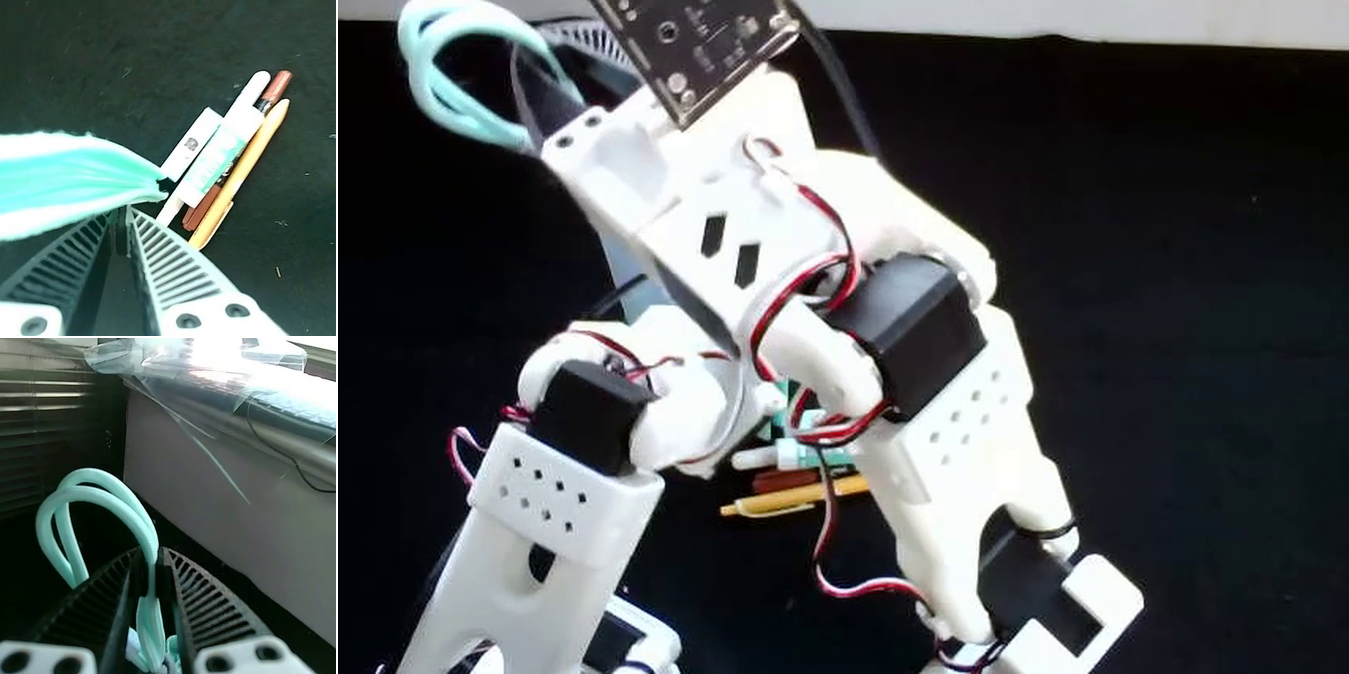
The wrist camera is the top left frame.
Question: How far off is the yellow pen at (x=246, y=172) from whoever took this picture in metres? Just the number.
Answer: 0.227

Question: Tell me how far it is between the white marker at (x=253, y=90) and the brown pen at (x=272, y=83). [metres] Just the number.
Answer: 0.018

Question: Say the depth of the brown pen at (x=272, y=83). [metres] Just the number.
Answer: 0.236

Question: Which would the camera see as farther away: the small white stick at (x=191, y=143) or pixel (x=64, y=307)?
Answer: small white stick at (x=191, y=143)

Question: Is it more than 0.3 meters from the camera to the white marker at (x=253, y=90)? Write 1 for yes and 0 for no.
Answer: 0

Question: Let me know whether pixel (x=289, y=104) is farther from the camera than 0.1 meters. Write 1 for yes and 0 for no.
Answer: 1

